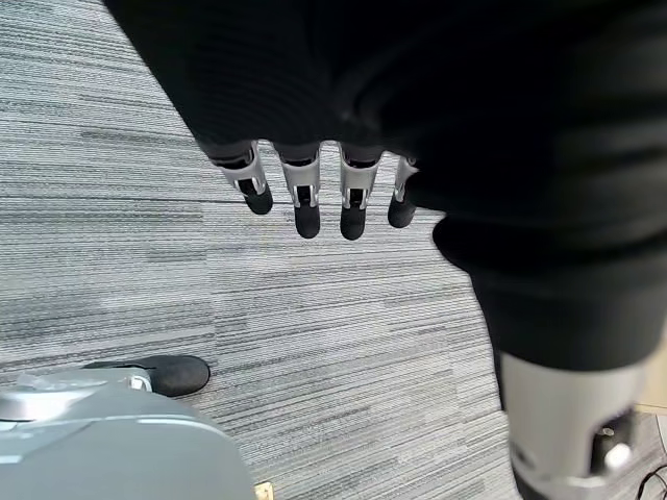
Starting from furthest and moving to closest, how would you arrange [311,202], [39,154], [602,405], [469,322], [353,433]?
[469,322]
[353,433]
[39,154]
[311,202]
[602,405]

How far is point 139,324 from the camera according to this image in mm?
502

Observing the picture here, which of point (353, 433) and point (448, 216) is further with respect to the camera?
point (353, 433)

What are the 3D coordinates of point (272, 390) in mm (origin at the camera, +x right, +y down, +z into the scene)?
(-119, 213, 572)

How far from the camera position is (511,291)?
6.1 cm

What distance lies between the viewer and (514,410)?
7.4 centimetres

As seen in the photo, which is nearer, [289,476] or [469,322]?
[289,476]

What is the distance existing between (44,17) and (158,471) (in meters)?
0.695

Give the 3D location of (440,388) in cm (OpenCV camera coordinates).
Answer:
(21.6, 25.9, 70.9)

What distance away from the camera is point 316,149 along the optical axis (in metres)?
0.132

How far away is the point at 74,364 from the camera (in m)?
0.469

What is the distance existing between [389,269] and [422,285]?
0.090m

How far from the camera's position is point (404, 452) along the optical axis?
26.01 inches

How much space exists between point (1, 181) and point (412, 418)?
0.793 m

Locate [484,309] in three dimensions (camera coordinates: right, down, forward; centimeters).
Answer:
(3.1, 0.9, 7.1)

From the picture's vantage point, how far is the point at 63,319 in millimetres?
471

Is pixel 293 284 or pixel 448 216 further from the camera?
pixel 293 284

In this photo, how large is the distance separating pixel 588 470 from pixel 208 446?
178 mm

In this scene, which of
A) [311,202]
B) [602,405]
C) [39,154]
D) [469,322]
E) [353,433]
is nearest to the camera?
[602,405]

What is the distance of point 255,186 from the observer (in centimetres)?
16.2

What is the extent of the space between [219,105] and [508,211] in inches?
2.74

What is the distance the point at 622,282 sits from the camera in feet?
0.170

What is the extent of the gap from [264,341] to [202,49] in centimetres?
54.4
